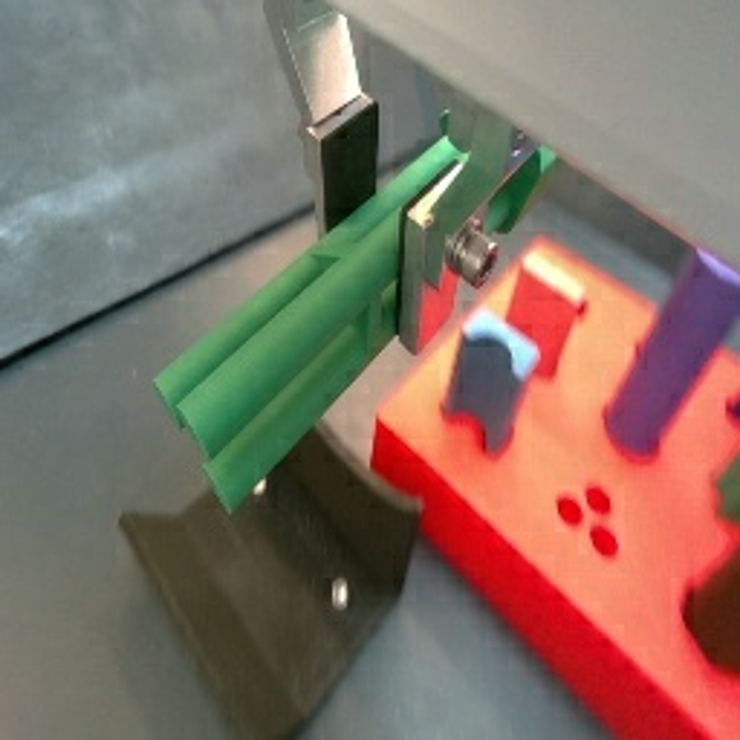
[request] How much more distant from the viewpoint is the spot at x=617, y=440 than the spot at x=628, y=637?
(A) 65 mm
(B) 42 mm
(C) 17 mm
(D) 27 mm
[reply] (A) 65 mm
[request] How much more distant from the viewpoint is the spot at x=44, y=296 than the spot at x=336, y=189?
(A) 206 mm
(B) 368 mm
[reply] (A) 206 mm
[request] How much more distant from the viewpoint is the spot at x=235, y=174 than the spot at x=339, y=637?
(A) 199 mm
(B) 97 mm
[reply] (A) 199 mm
